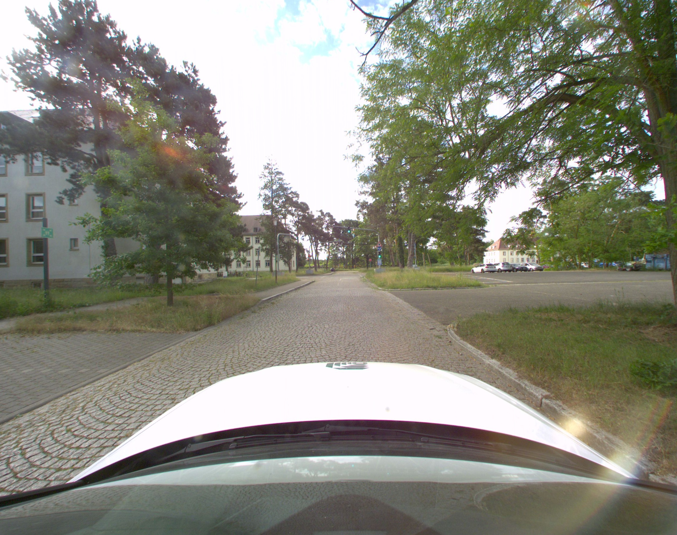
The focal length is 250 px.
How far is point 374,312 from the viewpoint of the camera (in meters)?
8.47

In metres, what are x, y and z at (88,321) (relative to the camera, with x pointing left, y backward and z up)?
(7.43, -7.41, -1.60)

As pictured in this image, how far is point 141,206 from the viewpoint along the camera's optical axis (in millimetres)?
9633

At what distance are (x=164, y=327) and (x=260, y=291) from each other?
29.1 feet

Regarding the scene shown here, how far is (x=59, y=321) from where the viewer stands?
23.4ft

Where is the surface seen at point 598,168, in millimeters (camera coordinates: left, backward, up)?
(-2731, -2714, 1028)

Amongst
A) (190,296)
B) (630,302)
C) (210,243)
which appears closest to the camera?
(630,302)

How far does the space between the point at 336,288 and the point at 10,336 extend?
13700 mm

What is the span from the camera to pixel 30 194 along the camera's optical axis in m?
19.6

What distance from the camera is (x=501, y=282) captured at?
62.8ft

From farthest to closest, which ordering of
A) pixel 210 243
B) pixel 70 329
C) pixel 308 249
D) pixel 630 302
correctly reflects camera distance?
pixel 308 249, pixel 210 243, pixel 70 329, pixel 630 302

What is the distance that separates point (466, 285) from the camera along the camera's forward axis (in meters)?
16.4

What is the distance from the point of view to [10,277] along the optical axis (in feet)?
64.7

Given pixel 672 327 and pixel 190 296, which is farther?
pixel 190 296

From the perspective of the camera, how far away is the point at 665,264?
4173mm

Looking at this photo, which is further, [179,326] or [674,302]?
[179,326]

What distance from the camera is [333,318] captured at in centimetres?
749

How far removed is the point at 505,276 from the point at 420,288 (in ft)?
43.1

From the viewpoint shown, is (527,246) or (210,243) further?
(210,243)

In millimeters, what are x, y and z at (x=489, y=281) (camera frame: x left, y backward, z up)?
(-11622, -20075, -1204)

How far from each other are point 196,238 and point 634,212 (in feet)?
39.4

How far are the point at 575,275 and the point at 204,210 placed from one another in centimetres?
2935

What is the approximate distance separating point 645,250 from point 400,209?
6.37m
